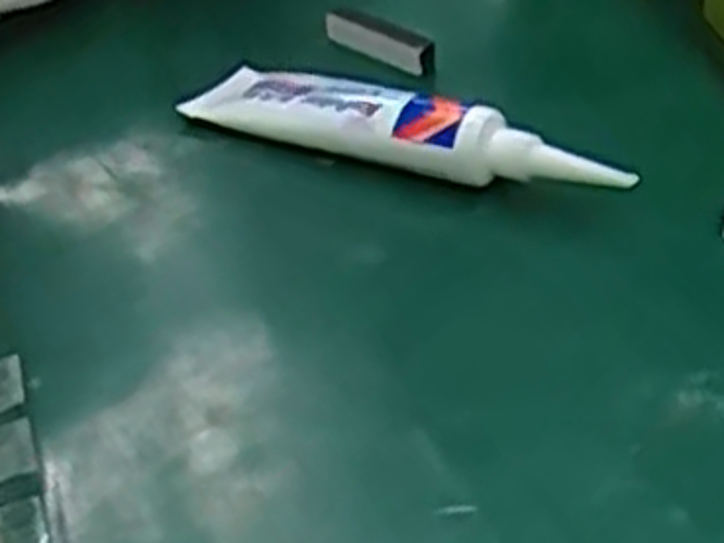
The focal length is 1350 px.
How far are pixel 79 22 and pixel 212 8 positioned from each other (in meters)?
0.063

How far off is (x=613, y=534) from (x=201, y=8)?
0.325 m

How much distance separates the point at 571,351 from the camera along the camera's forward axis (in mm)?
378

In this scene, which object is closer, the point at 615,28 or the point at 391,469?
the point at 391,469

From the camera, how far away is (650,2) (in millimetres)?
519

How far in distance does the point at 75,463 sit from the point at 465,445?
10.1 cm

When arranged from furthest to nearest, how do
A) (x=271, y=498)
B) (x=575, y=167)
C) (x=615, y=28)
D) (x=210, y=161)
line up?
(x=615, y=28) > (x=210, y=161) > (x=575, y=167) > (x=271, y=498)

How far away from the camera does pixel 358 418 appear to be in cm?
35.7

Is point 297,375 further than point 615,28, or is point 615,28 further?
point 615,28

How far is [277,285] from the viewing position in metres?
0.401

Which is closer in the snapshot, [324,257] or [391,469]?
[391,469]

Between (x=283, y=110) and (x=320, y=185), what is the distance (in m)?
0.033

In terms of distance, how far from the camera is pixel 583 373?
14.58 inches

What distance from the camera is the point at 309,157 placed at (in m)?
0.454

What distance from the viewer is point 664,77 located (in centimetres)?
46.6

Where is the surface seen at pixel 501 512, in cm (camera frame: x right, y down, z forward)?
(3.5, 6.0, 33.4)

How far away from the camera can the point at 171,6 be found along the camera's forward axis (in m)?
0.561

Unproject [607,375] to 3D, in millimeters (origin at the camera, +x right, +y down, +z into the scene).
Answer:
(68, 29, 370)

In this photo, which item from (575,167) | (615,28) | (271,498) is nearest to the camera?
(271,498)

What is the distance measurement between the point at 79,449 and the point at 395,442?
8.3 centimetres

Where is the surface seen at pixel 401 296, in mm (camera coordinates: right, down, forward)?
(12, 8, 397)

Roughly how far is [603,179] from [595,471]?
0.107 m

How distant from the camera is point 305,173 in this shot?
1.471ft
